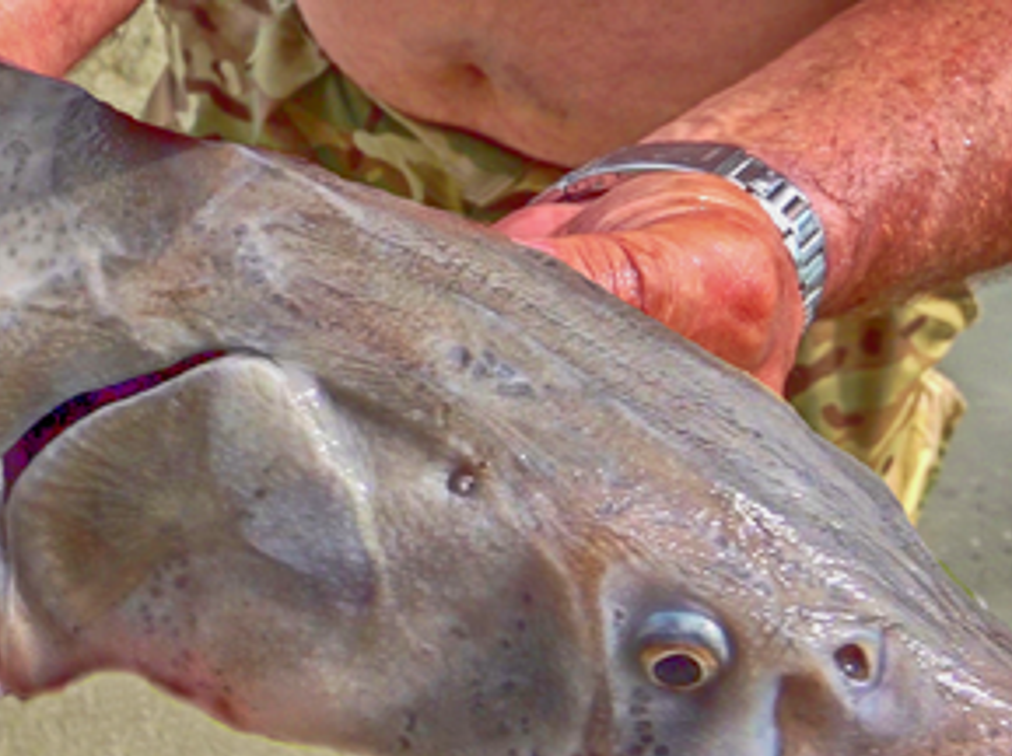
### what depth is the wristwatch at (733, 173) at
Close to 67.0 centimetres.

